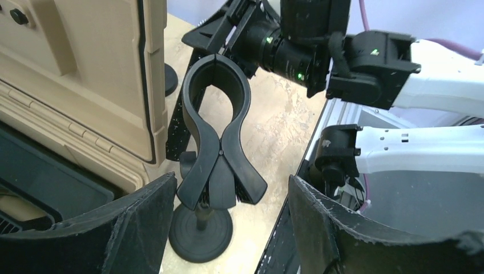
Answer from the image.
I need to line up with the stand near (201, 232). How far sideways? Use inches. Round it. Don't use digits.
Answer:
Left: three inches.
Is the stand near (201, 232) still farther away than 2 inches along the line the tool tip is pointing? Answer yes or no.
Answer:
Yes.
